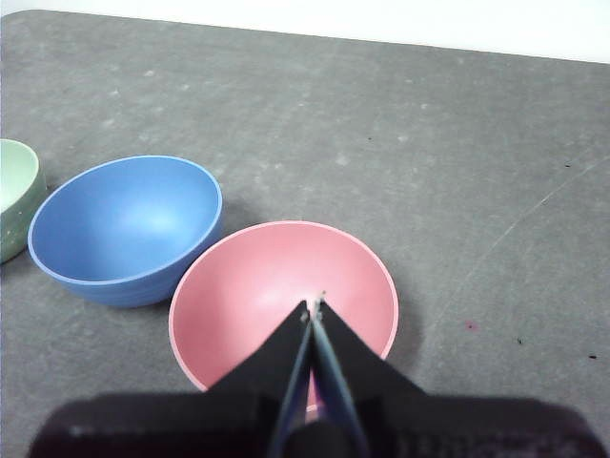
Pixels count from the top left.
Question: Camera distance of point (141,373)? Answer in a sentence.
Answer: The camera is 32.9 cm from point (141,373).

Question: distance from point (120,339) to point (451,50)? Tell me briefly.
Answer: Best guess: 65.8 cm.

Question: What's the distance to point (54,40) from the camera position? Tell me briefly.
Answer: About 76.6 cm from the camera.

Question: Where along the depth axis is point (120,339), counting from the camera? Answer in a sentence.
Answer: The depth is 34.9 cm.

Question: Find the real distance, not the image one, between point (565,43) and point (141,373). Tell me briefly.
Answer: roughly 74.5 cm

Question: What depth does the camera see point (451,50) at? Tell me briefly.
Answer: Roughly 71.8 cm from the viewpoint.

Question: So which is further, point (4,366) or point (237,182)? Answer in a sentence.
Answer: Point (237,182) is further.

